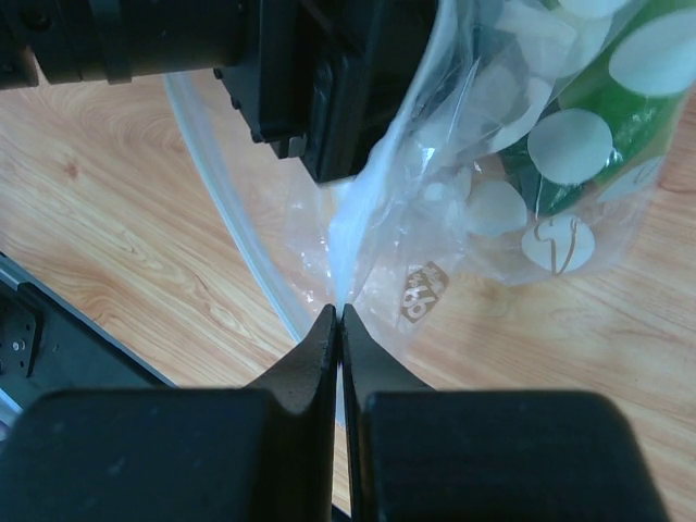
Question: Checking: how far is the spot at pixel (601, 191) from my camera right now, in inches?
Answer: 7.4 inches

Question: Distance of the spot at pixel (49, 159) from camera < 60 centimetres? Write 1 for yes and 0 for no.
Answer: 1

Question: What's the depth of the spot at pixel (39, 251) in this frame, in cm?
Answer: 39.6 centimetres

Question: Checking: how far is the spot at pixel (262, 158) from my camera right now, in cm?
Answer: 27.6 centimetres

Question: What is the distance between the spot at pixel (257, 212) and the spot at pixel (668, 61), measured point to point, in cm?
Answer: 22.4 centimetres

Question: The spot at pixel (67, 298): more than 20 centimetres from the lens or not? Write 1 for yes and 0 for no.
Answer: 1

